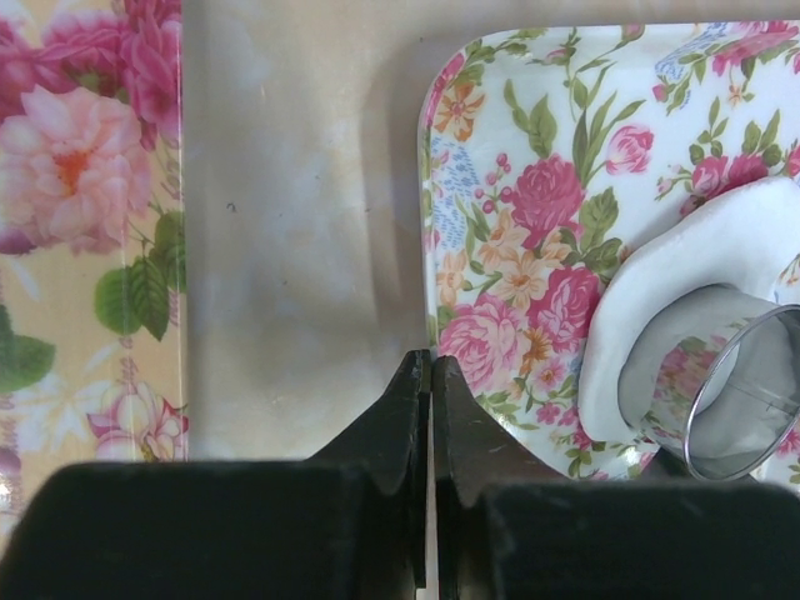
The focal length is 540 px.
Current distance from fingertips to the floral tray at (x=595, y=125) in inches? 3.4 in
